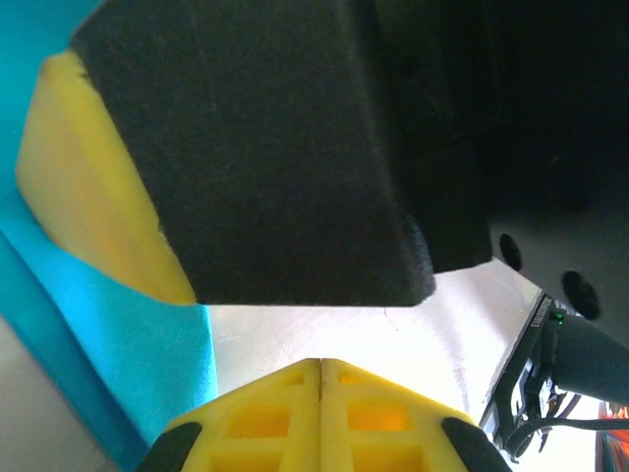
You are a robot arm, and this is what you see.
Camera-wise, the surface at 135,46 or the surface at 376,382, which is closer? surface at 135,46
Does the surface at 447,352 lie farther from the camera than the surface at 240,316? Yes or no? yes
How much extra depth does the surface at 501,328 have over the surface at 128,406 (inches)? 7.1
